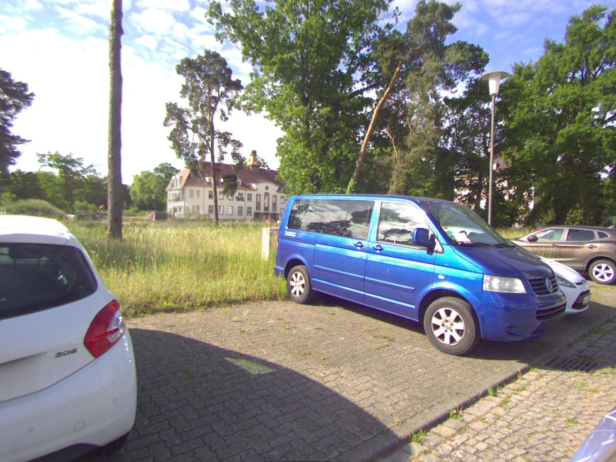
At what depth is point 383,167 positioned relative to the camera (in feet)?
113

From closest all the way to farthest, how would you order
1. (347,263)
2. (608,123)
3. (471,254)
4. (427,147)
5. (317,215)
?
1. (471,254)
2. (347,263)
3. (317,215)
4. (427,147)
5. (608,123)

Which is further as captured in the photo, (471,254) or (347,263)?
(347,263)

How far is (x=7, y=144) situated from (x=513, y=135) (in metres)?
50.5

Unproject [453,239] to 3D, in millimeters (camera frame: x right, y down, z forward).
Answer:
(1812, 104, 4755)

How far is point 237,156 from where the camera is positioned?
1940 inches

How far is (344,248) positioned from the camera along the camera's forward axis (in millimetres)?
6028

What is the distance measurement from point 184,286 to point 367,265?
3333 mm

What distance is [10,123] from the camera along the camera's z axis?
123ft

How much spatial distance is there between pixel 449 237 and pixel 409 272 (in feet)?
2.31

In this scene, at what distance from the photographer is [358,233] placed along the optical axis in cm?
594

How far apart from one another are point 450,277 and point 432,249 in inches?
16.9

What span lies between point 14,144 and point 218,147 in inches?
828

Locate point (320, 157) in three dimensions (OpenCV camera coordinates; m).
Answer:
(1.16, -6.64, 35.94)

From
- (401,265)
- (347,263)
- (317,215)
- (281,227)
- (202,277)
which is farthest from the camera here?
(202,277)

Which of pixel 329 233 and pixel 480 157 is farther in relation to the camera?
pixel 480 157

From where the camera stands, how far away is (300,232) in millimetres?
6924

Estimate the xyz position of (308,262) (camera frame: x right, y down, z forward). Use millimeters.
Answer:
(10, 536, 6704)

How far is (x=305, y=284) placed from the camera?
6871mm

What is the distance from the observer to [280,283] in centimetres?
721

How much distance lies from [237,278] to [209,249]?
4.95 feet

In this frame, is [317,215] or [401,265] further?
[317,215]

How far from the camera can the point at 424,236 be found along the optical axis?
483 cm
